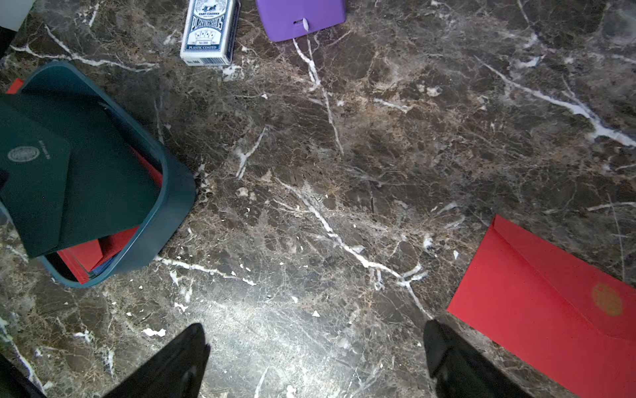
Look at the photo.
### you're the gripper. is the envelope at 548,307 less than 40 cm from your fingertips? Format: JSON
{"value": true}

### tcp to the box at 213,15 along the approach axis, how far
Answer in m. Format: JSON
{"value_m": 0.311}

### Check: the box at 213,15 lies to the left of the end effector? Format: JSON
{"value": true}

